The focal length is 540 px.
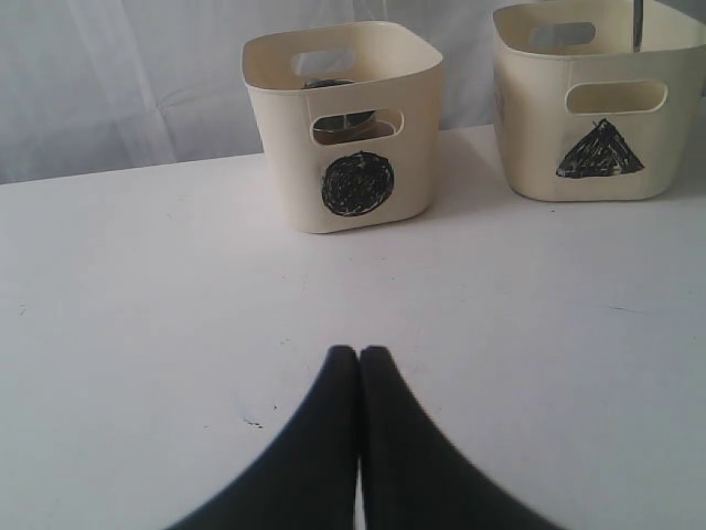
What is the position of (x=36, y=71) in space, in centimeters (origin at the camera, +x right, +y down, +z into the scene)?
(-40.8, -22.0, 71.3)

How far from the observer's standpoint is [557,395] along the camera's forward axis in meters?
0.335

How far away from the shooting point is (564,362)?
35.8 cm

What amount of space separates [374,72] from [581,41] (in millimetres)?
248

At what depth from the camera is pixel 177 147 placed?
776 mm

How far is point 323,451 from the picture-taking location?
76 mm

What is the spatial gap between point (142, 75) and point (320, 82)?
267 millimetres

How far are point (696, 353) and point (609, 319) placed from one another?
0.055 meters

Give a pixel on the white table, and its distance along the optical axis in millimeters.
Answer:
(132, 331), 427 millimeters

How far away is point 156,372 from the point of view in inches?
15.14

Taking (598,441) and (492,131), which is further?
(492,131)

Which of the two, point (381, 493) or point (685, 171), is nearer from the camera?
point (381, 493)

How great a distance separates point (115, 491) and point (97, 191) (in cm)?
44.3

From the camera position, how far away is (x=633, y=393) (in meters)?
0.332

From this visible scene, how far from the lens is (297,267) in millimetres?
483

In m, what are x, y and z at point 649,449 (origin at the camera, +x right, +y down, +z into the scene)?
(0.162, 0.113, 0.297)

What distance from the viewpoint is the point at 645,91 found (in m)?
0.481

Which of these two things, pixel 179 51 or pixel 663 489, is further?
pixel 179 51
